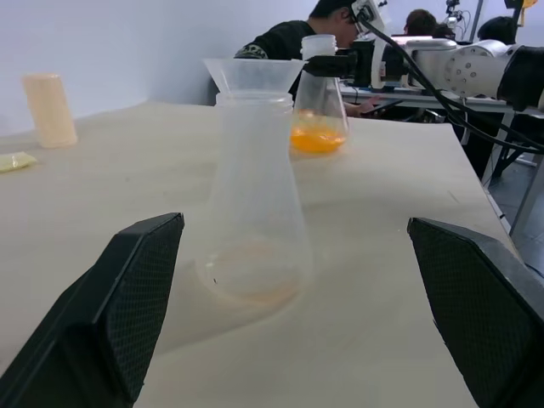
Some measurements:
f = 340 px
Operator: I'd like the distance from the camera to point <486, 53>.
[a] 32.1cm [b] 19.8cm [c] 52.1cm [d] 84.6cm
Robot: [a] 32.1cm
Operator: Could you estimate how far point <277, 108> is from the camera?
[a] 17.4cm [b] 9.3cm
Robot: [a] 17.4cm
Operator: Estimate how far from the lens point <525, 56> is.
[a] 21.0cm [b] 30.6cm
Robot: [b] 30.6cm
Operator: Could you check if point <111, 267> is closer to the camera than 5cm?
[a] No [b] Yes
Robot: [a] No
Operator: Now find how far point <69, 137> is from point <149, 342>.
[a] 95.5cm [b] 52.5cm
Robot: [b] 52.5cm
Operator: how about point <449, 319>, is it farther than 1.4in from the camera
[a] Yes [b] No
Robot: [a] Yes
